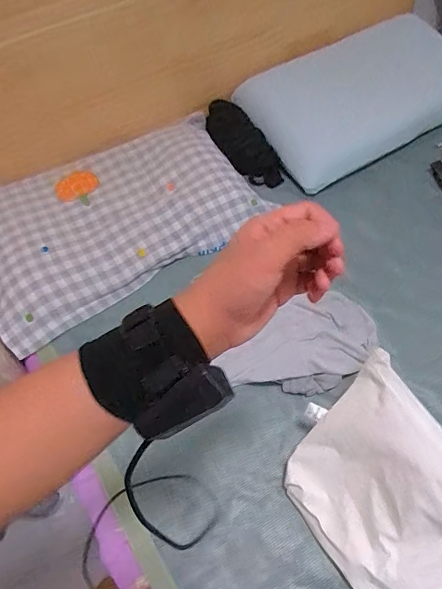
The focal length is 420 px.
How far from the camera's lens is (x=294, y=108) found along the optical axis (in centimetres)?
132.4

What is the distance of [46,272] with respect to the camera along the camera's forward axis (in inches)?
41.45

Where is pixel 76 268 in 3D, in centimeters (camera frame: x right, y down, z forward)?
(-31.8, -4.3, 105.7)

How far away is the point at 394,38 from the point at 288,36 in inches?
12.35

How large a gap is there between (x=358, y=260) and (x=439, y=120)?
1.942 ft

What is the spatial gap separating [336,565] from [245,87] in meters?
1.242

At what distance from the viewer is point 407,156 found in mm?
1216

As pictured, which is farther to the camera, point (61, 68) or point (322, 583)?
point (61, 68)

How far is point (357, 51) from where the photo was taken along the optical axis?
1.308m

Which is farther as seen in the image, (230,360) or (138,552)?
(230,360)

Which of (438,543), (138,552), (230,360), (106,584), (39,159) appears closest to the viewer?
(438,543)

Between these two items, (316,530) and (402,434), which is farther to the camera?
(316,530)

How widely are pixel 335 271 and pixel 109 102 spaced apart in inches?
44.88

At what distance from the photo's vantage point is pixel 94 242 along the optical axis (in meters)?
1.104

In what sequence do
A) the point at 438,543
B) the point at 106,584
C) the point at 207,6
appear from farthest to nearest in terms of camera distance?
the point at 207,6, the point at 106,584, the point at 438,543

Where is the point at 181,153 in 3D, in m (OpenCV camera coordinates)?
(-0.087, -0.345, 1.194)

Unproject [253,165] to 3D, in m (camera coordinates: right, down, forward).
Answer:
(0.102, -0.346, 1.262)

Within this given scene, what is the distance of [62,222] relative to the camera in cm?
114.8

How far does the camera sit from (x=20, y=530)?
125.3cm

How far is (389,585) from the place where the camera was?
54.6cm

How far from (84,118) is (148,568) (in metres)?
1.146

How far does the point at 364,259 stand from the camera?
100.1cm

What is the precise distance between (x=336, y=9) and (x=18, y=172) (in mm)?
1000
